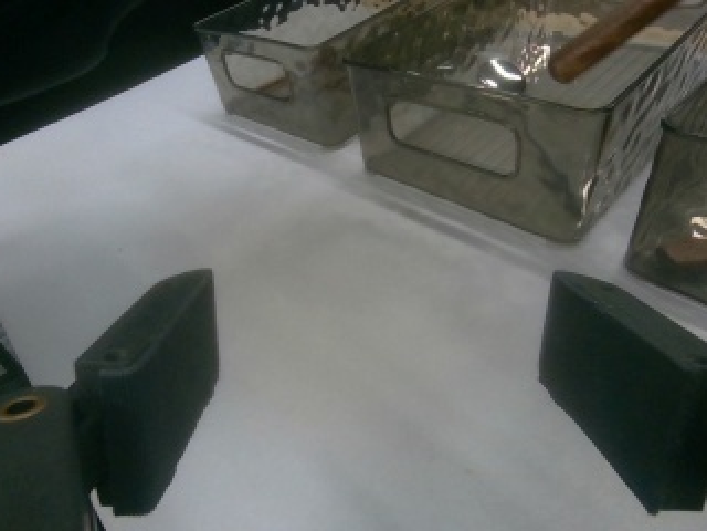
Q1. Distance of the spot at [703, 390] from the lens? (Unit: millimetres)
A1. 66 mm.

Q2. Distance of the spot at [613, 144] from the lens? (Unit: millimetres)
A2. 224 mm.

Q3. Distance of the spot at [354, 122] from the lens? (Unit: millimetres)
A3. 359 mm.

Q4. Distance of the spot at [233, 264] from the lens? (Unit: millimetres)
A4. 284 mm.

